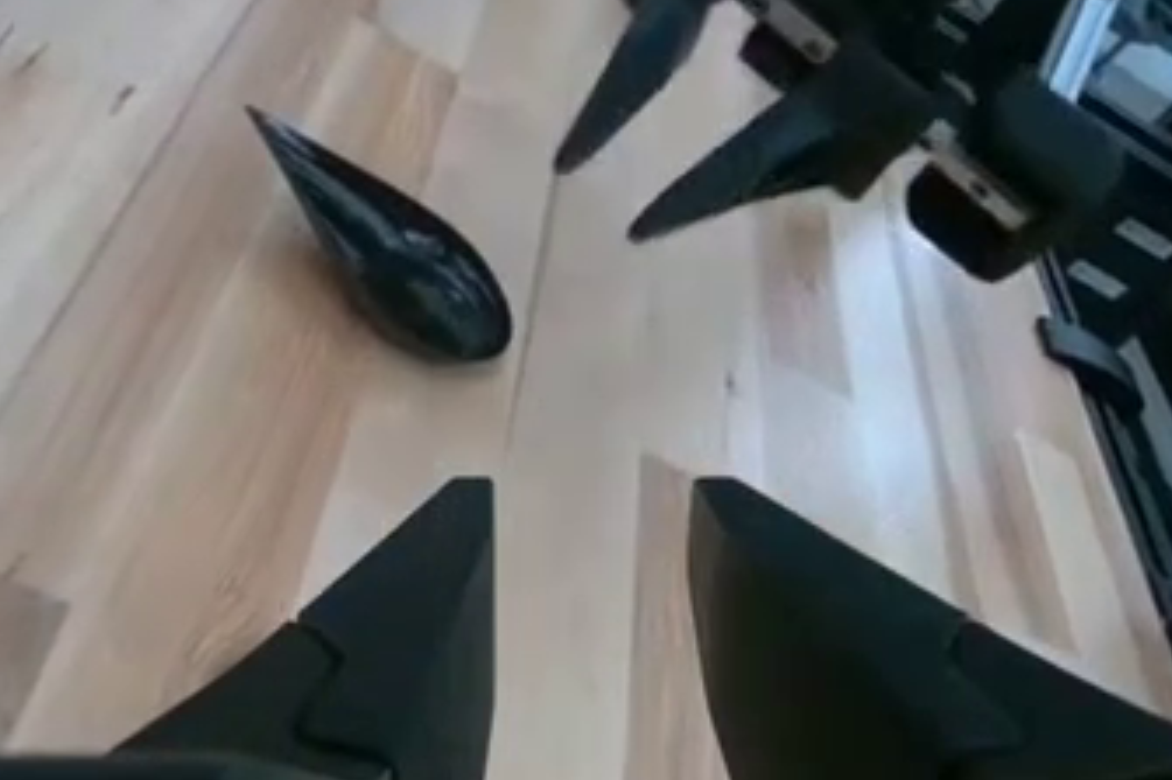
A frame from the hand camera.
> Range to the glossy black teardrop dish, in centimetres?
31.8 cm
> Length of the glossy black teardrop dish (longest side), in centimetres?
9.8 cm
